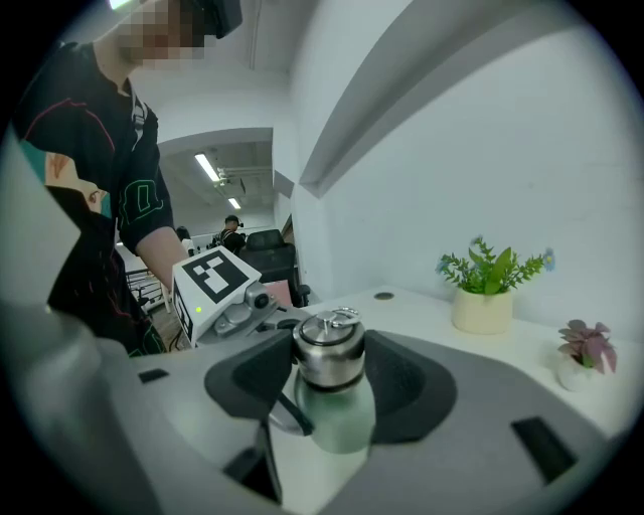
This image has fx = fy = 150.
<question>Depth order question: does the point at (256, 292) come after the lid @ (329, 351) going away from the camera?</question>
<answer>yes</answer>
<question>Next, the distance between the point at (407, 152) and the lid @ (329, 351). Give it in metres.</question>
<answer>roughly 0.57 m</answer>
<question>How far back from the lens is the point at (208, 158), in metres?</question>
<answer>It's 1.92 m away.</answer>
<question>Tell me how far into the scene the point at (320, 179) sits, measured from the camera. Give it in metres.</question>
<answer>About 1.13 m from the camera.</answer>
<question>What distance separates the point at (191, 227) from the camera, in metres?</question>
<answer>I'd estimate 3.36 m.</answer>
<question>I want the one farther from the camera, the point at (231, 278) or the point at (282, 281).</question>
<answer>The point at (282, 281) is the more distant one.</answer>
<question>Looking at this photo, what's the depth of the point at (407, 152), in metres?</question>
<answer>Roughly 0.40 m.</answer>
